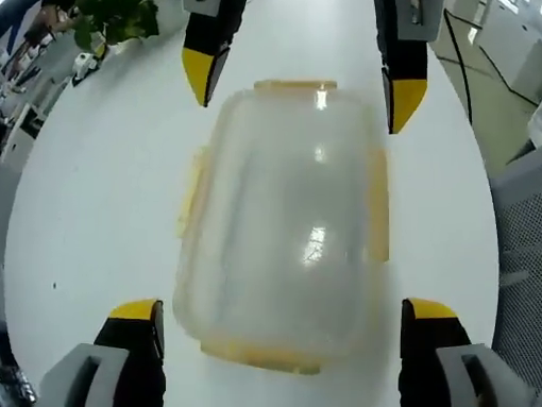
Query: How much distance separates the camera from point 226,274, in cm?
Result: 18.4
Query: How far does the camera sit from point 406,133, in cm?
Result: 19.3
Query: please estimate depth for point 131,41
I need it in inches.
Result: 18.2
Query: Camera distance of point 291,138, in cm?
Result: 21.5
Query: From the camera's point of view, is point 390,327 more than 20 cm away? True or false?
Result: False
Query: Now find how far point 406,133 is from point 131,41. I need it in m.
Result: 0.776
